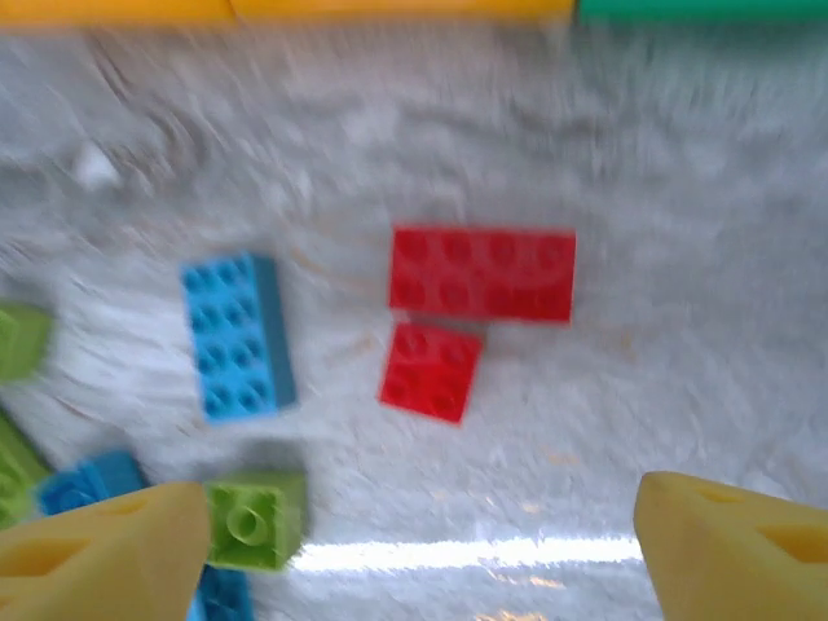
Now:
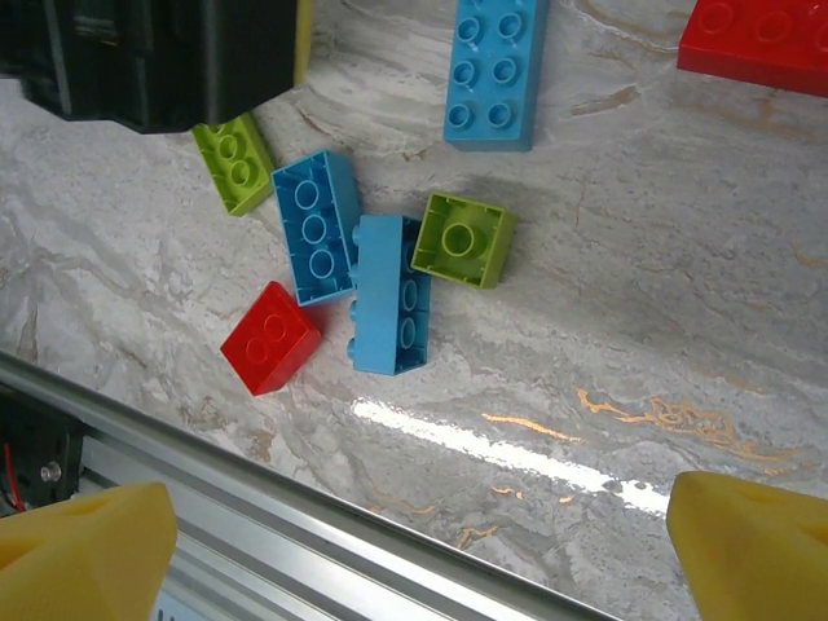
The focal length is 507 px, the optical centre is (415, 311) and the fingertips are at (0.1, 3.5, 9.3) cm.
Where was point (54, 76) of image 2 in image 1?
out of view
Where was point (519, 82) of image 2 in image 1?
[259, 361]
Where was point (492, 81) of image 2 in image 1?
[234, 365]
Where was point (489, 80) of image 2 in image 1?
[231, 365]
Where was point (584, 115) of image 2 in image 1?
[335, 366]
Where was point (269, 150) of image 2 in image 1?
[33, 448]
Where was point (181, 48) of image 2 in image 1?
out of view
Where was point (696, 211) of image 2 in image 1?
[457, 435]
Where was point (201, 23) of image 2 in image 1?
out of view
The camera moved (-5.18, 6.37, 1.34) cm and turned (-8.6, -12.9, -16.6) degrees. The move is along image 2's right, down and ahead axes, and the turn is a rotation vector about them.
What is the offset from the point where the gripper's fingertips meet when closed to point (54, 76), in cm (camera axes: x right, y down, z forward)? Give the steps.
In image 1: out of view, so can't triangulate
Estimated depth ≈ 15.1 cm
Right of the camera ≈ -10.9 cm
Down from the camera ≈ -7.1 cm
Offset = (right, down, depth) - fingertips = (-10.9, -7.1, 15.1) - (0.1, 3.5, 9.3) = (-11.0, -10.6, 5.8) cm
Would the fingertips close on that exact spot? no
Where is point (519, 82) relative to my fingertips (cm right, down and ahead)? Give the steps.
In image 1: (259, 361)
Lens distortion: small
With the camera's turn undone = (259, 361) rotated by (8.6, 12.9, 16.6) degrees = (380, 256)
Shift in y = 256 - 82 = 174 px
Pixels from centre = 256 - 311 = -55 px
Depth = (focal length × move down - pixels from centre × move ahead) / shift = (507 × 6.37 - (-55) × 1.34) / 174 = (3229.59 - (-73.7)) / 174 = 3303.29 / 174 = 19.0 cm
Right of the camera = (x - centre x) × depth / focal length = (519 - 415) × 19.0 / 507 = 3.9 cm
Down from the camera = (y - centre y) × depth / focal length = (82 - 311) × 19.0 / 507 = -8.6 cm
Offset = (right, down, depth) - fingertips = (3.9, -8.6, 19.0) - (0.1, 3.5, 9.3) = (3.8, -12.1, 9.7) cm
Would the fingertips close on that exact spot? no
